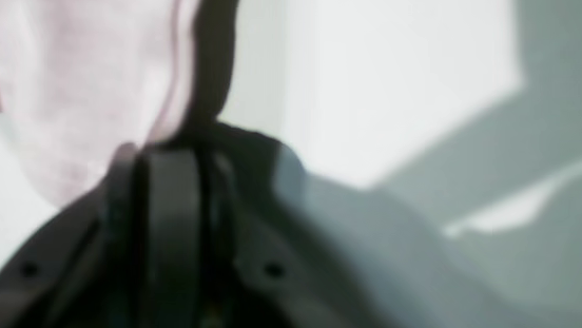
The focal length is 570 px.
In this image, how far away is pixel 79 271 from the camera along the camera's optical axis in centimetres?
8.3

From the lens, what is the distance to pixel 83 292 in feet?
0.266

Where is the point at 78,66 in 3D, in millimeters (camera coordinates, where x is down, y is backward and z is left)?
(-23, -132, 51)

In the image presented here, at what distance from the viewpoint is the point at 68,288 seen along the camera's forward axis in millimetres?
79

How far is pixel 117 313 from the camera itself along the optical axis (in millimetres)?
89

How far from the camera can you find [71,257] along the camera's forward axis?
0.084 m

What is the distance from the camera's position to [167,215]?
8.9 cm

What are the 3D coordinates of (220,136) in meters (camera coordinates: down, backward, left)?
(-0.005, -0.111, 0.014)

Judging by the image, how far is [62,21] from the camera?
13.0 cm

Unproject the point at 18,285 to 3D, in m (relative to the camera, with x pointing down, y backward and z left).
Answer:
(0.017, -0.076, 0.039)

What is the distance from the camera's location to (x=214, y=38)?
10.3 centimetres

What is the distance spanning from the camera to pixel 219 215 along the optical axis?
0.094 m
